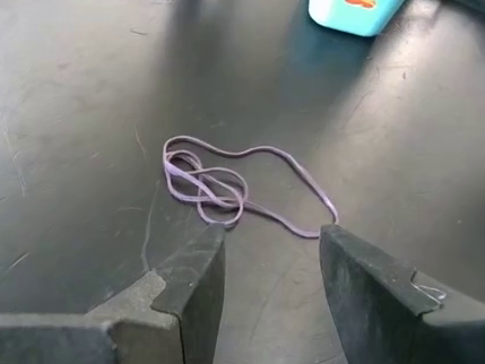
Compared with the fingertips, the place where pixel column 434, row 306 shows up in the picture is lower.
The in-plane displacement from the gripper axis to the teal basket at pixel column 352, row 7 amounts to 4.2 in to the right and 3.6 in up.
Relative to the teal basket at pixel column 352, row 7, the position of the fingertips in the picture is lower.
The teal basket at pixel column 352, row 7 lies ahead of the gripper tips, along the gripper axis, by 12.7 in.
